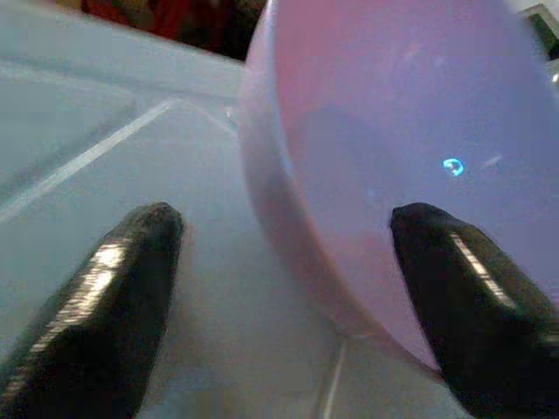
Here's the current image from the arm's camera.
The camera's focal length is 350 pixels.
Depth estimate for the bowl @ (384, 148), please. Answer in a sentence.

Looking through the camera, the bowl @ (384, 148) is about 15.9 centimeters away.

Need the farther of the spot at pixel (176, 157) and the spot at pixel (30, 155) from the camera. Answer in a sentence.

When the spot at pixel (176, 157) and the spot at pixel (30, 155) are compared by camera distance, the farther is the spot at pixel (176, 157).

In terms of depth, which comes first from the camera: the spot at pixel (26, 200) or the spot at pixel (346, 364)? Answer in a sentence.

Between the spot at pixel (26, 200) and the spot at pixel (346, 364), the one more in the foreground is the spot at pixel (26, 200).

